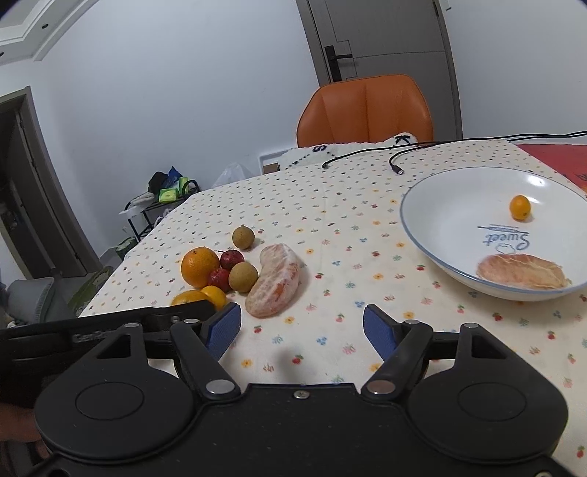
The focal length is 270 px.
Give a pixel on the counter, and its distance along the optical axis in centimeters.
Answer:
(330,228), 30.3 centimeters

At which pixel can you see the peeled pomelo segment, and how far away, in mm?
(275,282), 216 mm

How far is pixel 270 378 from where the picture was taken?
163 mm

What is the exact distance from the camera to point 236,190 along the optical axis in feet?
1.716

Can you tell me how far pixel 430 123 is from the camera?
68.3 cm

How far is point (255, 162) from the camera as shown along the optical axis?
177.0 cm

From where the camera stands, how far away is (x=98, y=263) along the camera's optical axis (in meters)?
2.157

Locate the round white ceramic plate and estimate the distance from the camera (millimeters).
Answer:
(440, 205), 253 millimeters

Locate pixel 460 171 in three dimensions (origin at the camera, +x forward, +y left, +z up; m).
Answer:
(0.266, -0.179, 0.081)

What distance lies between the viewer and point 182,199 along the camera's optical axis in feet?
5.710

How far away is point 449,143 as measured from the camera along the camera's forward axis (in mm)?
477

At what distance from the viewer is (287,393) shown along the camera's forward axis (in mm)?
56

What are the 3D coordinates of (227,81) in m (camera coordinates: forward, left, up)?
(1.479, 0.472, 1.027)

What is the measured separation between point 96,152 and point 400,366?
259.1 cm

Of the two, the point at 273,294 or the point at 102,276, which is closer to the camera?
the point at 273,294

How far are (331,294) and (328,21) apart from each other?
1686 millimetres

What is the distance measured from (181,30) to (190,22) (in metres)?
0.081

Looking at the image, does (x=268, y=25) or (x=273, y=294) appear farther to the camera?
(x=268, y=25)

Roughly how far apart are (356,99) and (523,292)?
0.899 metres

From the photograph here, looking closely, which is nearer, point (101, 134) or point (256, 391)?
point (256, 391)
